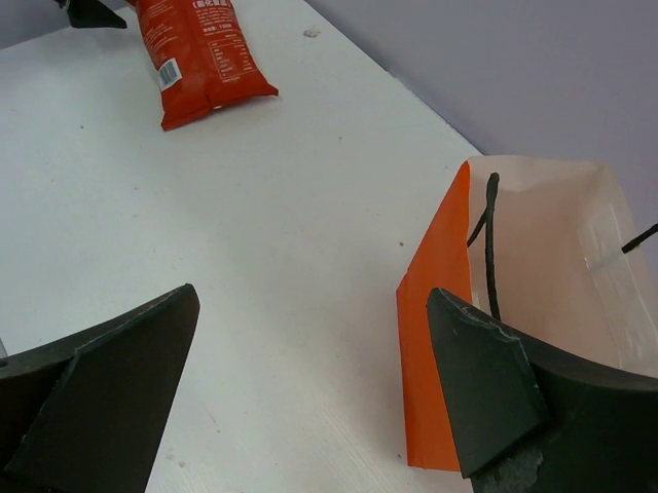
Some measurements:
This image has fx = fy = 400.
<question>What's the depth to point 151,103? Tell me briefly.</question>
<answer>The camera is separated from point 151,103 by 664 millimeters.</answer>
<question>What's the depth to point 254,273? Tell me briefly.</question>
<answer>The camera is separated from point 254,273 by 535 millimeters.</answer>
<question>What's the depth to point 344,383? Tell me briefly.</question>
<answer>The camera is separated from point 344,383 by 476 millimeters.</answer>
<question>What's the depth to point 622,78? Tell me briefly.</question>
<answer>The camera is separated from point 622,78 by 441 millimeters.</answer>
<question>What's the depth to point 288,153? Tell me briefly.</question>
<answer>The camera is separated from point 288,153 by 631 millimeters.</answer>
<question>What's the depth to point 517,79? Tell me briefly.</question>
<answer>The camera is separated from point 517,79 by 544 millimeters.</answer>
